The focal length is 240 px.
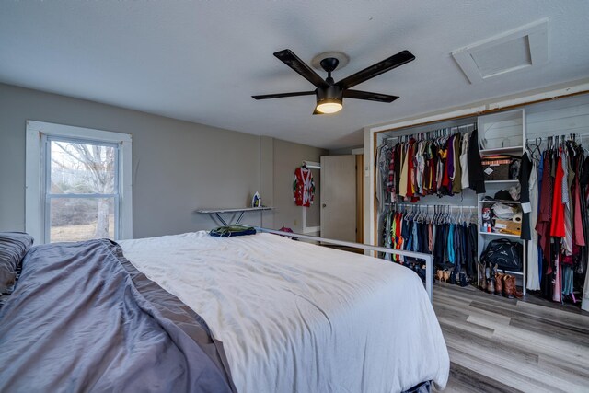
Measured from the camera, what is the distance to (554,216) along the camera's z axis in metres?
2.46

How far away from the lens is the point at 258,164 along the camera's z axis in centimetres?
444

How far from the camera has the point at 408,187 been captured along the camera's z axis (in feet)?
11.1

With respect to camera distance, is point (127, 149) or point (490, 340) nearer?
point (490, 340)

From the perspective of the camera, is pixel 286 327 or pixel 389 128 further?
pixel 389 128

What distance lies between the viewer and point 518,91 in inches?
100

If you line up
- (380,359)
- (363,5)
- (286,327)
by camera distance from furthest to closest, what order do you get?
(363,5) > (380,359) > (286,327)

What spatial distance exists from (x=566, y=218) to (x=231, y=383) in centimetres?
343

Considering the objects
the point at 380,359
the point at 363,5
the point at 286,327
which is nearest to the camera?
the point at 286,327

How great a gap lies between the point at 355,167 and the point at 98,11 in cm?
445

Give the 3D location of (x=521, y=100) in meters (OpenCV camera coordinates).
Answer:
(2.41, -1.02, 2.59)

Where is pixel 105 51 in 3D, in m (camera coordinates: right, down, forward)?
(-1.40, -1.07, 1.80)

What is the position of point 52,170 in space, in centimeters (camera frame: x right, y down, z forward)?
(-260, -28, 263)

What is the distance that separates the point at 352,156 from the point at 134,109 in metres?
3.84

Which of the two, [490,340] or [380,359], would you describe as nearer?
[380,359]

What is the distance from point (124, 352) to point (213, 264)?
0.83 meters

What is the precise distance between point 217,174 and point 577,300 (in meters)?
4.55

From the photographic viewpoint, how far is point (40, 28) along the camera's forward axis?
1560 millimetres

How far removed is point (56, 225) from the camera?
2.65 metres

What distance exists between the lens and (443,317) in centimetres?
225

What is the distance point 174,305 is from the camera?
0.88m

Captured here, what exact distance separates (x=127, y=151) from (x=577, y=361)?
4485 millimetres

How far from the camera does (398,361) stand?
1.16 m
